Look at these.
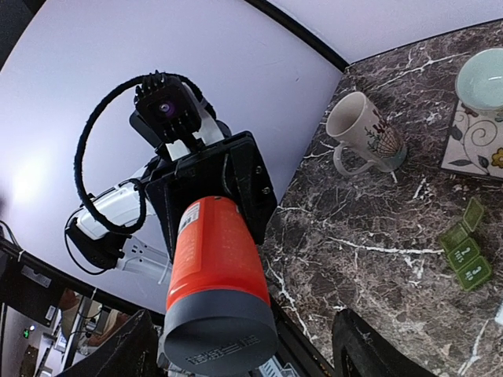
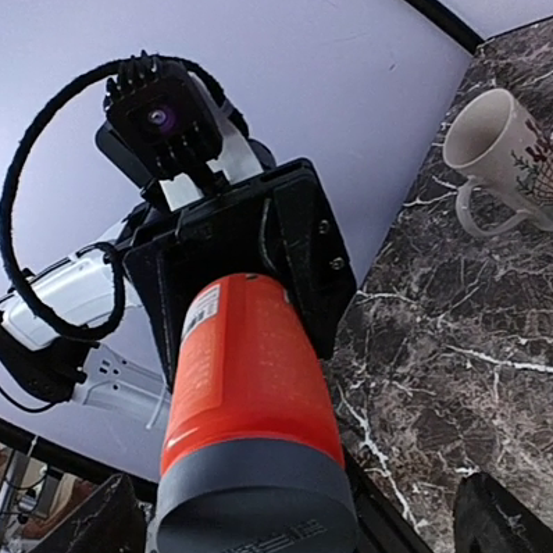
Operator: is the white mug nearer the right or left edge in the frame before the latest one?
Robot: right
